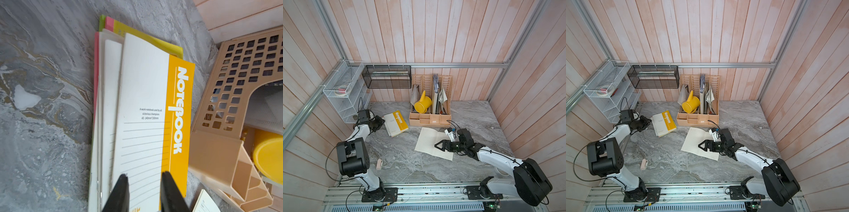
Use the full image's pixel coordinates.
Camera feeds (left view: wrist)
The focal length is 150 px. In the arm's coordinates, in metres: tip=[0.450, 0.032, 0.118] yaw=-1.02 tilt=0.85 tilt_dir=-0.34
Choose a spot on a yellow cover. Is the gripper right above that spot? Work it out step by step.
Yellow cover: at (178, 118)
Where the gripper would land: (94, 147)
Offset right in the picture ≈ 0.117 m
Offset up in the picture ≈ 0.020 m
Picture right, in the arm's axes = (cos(yaw), sin(yaw)) = (cos(-1.02), sin(-1.02)) = (0.523, -0.852)
Picture up, in the arm's axes = (-sin(yaw), cos(yaw)) = (0.852, 0.523)
Move = offset right · picture right + offset up · picture up = 0.117 · (0.523, -0.852) + 0.020 · (0.852, 0.523) = (0.078, -0.089) m
Target = tip + move = (0.450, 0.032) + (0.078, -0.089) = (0.528, -0.057) m
Length of the move = √(0.078² + (-0.089)²) = 0.118 m
Lined up (within 0.02 m)? 0.118 ≥ 0.02, so no
